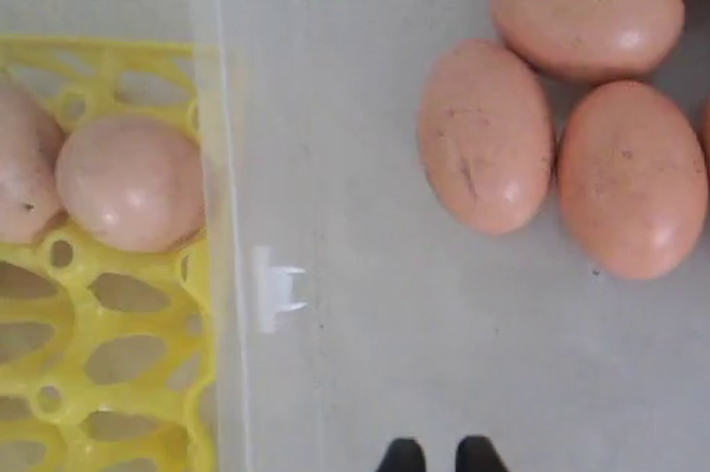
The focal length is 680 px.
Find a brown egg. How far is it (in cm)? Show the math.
Location: (631, 158)
Opposite edges: (632, 82), (632, 278)
Apparent size = 278 - 82 = 196 px
Actual size ≈ 5.6 cm
Depth = focal length · actual size / apparent size = 680 · 5.6 / 196 = 19.4 cm
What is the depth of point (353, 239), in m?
0.258
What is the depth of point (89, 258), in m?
0.221
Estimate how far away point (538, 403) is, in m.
0.246
